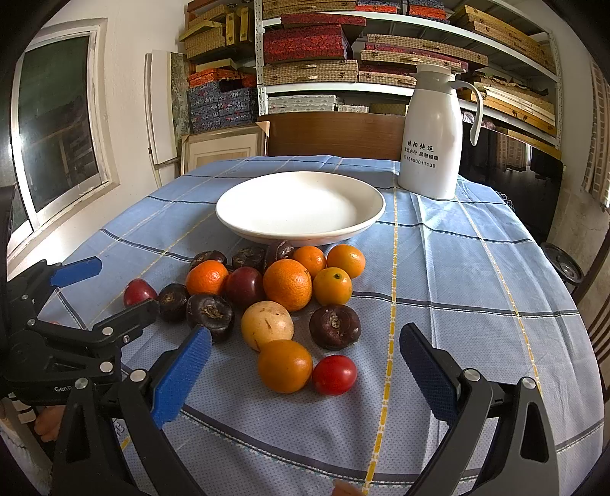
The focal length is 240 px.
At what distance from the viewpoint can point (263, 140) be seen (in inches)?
47.43

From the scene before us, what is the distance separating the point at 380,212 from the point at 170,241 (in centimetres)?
31.5

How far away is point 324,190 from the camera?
435mm

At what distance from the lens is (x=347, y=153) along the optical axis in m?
1.188

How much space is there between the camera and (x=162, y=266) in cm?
27.6

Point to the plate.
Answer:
(301, 233)

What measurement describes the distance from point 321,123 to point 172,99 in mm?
1057

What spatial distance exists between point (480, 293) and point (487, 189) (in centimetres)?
44.8

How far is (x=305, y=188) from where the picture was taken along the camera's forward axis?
0.442 meters

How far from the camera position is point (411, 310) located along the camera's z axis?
0.684ft

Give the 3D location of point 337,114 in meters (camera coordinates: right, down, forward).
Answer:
(0.169, -0.785, 1.090)

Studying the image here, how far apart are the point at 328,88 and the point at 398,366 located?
132.6 cm

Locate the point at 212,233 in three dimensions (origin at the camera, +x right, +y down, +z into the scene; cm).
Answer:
(-14.5, -4.1, 34.0)

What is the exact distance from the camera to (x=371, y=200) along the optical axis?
36.1cm

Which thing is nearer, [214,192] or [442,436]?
[442,436]

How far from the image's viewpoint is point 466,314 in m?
0.194

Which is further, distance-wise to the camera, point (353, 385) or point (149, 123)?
point (149, 123)

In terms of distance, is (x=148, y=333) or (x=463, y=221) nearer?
(x=148, y=333)
